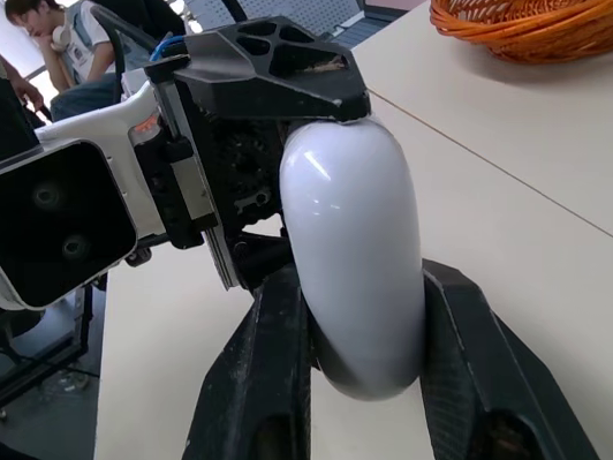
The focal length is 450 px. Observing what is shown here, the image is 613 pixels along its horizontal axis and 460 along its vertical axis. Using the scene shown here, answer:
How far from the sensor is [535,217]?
0.305 meters

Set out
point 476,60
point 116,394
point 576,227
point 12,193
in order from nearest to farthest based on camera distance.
point 12,193
point 576,227
point 116,394
point 476,60

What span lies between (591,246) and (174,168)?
253mm

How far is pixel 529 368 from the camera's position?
6.2 centimetres

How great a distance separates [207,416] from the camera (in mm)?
61

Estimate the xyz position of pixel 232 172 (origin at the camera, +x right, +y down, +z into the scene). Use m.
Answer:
(-0.023, -0.018, 0.144)

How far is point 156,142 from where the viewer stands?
0.144m

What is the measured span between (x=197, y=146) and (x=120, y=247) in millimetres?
44

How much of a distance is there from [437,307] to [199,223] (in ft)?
0.339

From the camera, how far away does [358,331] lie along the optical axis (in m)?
0.072

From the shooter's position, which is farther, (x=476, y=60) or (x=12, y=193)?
(x=476, y=60)

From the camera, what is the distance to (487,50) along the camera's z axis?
474 millimetres

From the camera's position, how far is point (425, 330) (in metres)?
0.078

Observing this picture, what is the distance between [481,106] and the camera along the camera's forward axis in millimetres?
416

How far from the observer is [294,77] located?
0.082 meters

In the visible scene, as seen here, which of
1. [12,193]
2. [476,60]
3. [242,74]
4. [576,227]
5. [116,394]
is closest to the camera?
[242,74]

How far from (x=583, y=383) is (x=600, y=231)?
0.103 metres

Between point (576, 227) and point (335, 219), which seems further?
point (576, 227)

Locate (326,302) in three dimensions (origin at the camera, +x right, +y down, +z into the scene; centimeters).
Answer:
(0.3, 1.2, 7.2)

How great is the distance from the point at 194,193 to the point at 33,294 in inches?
2.23

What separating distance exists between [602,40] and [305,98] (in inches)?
16.18

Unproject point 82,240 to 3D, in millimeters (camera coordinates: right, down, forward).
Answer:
(-70, 3, 142)

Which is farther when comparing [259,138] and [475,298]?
[259,138]
